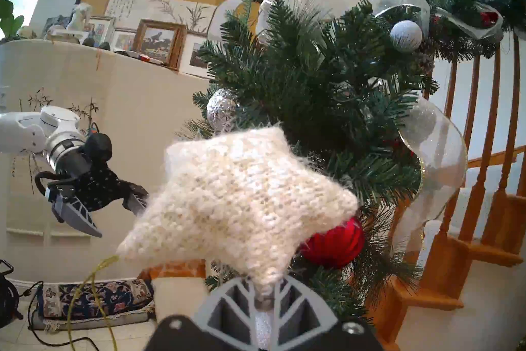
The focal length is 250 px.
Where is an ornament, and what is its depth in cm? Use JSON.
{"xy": [404, 34], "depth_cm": 45.6}
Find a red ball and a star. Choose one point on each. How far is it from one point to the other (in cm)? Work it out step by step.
Red ball: at (337, 247), depth ≈ 25.6 cm
Star: at (239, 201), depth ≈ 11.4 cm
Offset in the image plane ≈ 9.9 cm
Depth offset = 25.6 - 11.4 = 14.2 cm
Total distance = √(offset in the image plane² + depth offset²) = √(9.9² + 14.2²) = 17.3 cm
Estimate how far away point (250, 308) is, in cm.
9.0
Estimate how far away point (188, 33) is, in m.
1.552
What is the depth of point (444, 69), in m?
0.704
